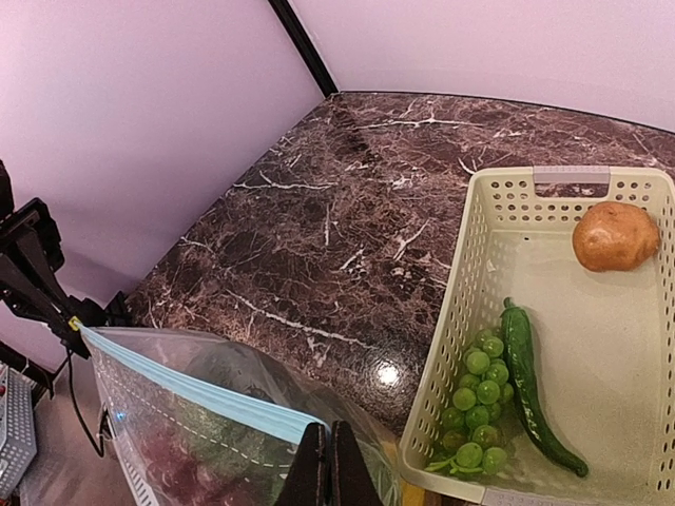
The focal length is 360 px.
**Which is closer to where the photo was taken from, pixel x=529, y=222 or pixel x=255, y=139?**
Pixel x=529, y=222.

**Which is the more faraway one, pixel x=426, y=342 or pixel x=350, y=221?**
Pixel x=350, y=221.

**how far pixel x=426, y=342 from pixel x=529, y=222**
17 cm.

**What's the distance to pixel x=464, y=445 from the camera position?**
21 cm.

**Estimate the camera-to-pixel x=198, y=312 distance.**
54 cm.

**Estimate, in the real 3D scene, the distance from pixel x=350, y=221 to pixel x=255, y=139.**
43 cm.

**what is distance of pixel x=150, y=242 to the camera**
72 cm.

